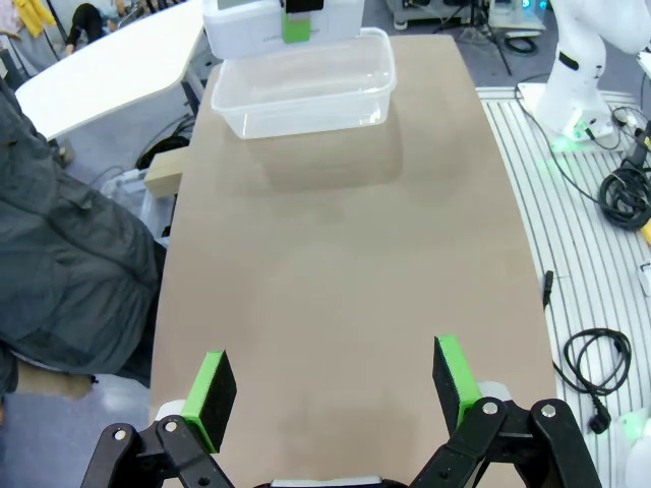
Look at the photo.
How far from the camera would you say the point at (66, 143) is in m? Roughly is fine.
2.3 m
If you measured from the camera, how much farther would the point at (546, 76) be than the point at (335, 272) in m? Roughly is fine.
1.3 m
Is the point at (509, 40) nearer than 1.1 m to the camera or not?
no
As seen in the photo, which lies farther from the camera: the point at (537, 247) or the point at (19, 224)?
the point at (537, 247)
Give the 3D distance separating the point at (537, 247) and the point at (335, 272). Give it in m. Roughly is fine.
0.4 m
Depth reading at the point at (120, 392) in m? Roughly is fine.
1.5 m
